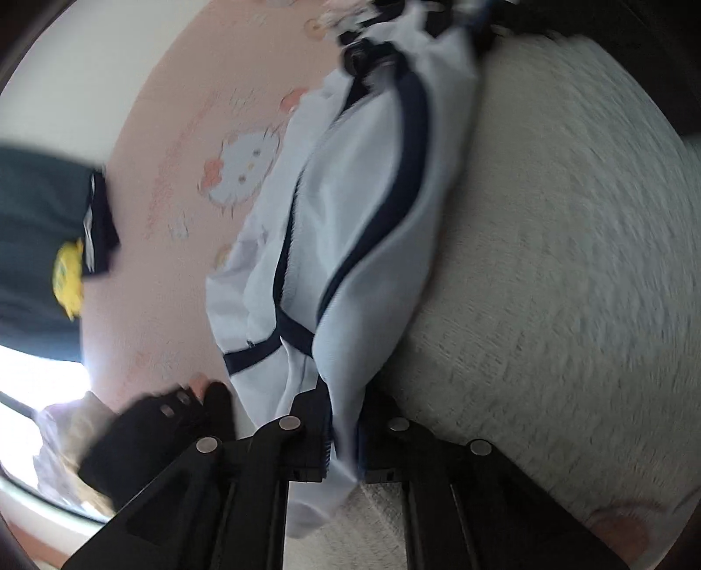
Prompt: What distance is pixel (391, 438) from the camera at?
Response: 73 millimetres.

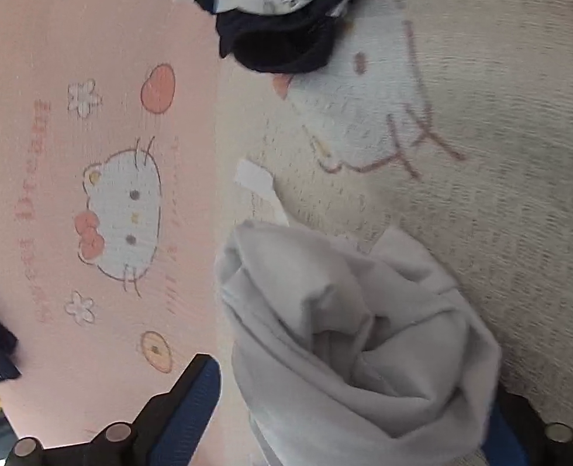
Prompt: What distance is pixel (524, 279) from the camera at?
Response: 80 millimetres.

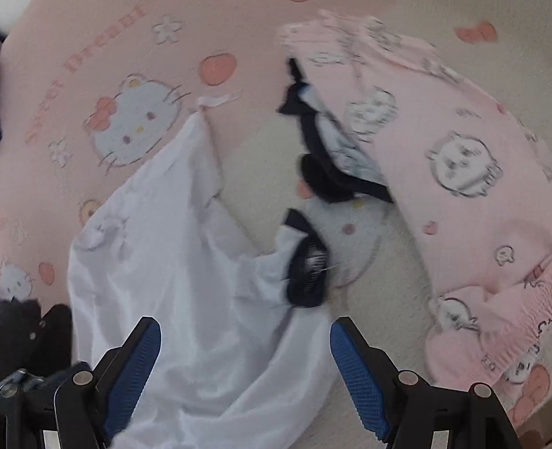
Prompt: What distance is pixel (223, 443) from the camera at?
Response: 165 millimetres.

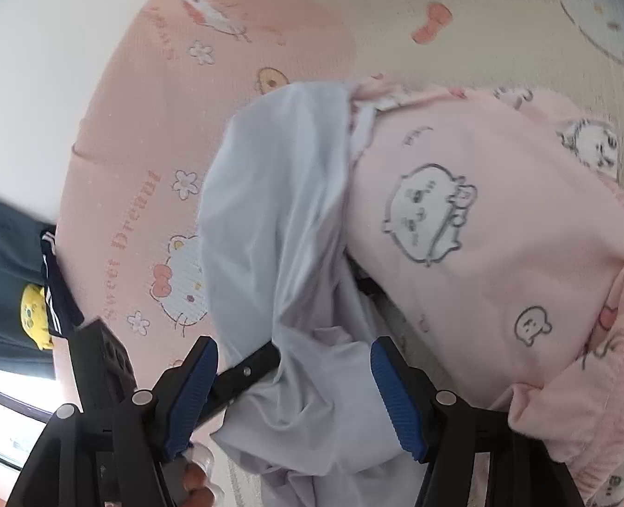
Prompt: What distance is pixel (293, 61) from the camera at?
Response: 373 millimetres.

